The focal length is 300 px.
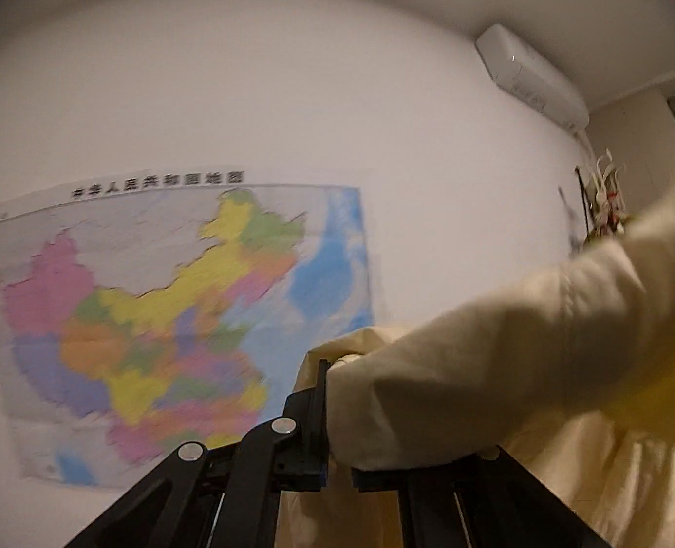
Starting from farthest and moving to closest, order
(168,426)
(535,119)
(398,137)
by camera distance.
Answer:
(535,119) > (398,137) > (168,426)

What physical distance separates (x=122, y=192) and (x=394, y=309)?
1.886 ft

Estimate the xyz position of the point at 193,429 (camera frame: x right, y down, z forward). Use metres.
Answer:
(-0.252, 0.267, 0.426)

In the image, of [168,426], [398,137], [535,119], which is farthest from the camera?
[535,119]

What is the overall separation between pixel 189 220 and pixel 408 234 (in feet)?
1.430

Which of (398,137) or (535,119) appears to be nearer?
(398,137)

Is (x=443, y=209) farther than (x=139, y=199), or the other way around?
(x=443, y=209)

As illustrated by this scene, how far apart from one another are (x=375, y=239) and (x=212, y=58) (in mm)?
568

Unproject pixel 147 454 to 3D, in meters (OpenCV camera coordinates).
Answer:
(-0.345, 0.323, 0.388)

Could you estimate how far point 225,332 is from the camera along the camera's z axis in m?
0.469

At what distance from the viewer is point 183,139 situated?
0.480m

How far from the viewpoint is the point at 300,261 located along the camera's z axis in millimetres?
531

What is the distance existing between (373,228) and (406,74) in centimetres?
49.2

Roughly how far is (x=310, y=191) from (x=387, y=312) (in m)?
0.278

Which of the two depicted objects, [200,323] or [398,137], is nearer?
[200,323]

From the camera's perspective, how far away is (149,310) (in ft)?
1.401

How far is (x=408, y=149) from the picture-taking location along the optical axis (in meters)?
0.651

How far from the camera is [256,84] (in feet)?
1.775

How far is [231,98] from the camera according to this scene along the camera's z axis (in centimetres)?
51.9

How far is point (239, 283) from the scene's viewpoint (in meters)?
0.488

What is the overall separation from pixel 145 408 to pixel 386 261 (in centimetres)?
53.9

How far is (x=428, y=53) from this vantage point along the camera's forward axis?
74.0 centimetres

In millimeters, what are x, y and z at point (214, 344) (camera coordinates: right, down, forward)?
(-205, 116, 460)
